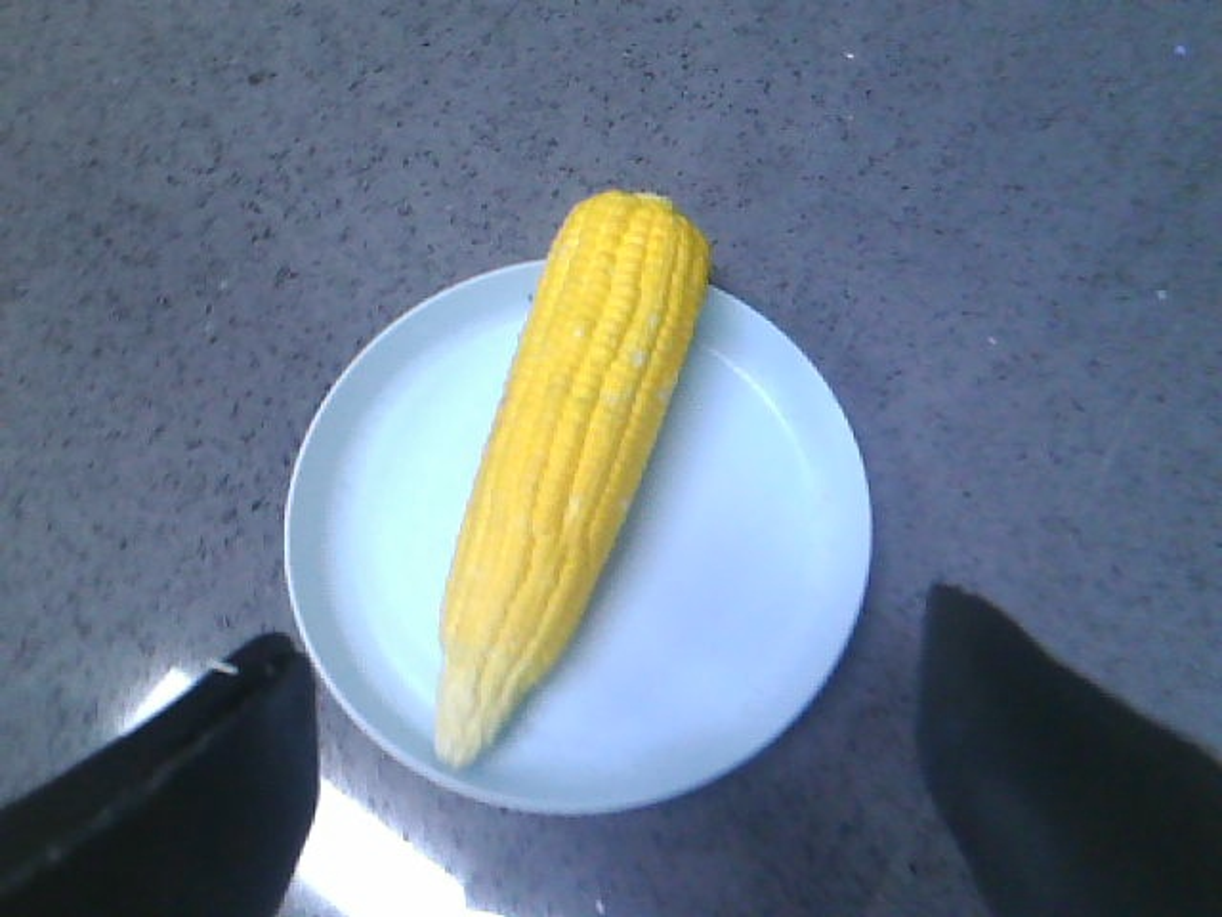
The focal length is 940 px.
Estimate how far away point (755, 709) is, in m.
0.281
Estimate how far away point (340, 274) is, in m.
0.351
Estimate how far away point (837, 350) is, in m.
0.338
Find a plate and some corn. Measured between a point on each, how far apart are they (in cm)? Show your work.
Plate: at (715, 631), depth ~ 29.9 cm
Corn: at (608, 329), depth ~ 27.5 cm
Offset in the image plane ~ 9.9 cm
Depth offset = 29.9 - 27.5 = 2.4 cm
Total distance = sqrt(offset in the image plane**2 + depth offset**2) = sqrt(9.9**2 + 2.4**2) = 10.2 cm
